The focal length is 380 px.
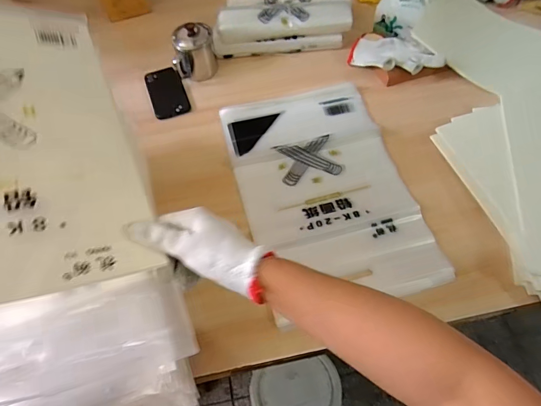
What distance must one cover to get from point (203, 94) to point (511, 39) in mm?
667

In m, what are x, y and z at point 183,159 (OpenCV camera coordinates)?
(-0.164, -0.083, 0.713)

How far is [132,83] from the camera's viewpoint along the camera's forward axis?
86.7 cm

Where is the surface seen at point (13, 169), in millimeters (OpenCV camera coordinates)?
(-240, -31, 353)

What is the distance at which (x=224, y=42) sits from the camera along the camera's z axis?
84.5cm

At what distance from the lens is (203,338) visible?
1.807ft

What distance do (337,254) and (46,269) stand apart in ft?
1.387

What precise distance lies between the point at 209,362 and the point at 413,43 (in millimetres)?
741

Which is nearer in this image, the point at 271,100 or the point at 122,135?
the point at 122,135

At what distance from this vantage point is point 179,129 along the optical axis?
29.76 inches

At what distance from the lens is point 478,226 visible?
0.624 m

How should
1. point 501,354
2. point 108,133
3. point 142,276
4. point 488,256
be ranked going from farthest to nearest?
point 501,354 → point 488,256 → point 108,133 → point 142,276

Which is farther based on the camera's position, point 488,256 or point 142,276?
point 488,256

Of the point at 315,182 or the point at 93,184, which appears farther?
the point at 315,182

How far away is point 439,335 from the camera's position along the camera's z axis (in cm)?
30.4

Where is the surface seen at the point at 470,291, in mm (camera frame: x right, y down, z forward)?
(303, 135, 572)

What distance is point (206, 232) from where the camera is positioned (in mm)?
346

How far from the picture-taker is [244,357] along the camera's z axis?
549 mm

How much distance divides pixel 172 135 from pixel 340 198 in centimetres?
35.0

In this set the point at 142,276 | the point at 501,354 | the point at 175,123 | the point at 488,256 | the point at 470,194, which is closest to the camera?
the point at 142,276

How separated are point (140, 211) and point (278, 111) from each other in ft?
1.560

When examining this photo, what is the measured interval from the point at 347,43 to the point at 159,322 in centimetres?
76.8

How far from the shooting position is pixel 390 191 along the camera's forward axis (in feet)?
2.159
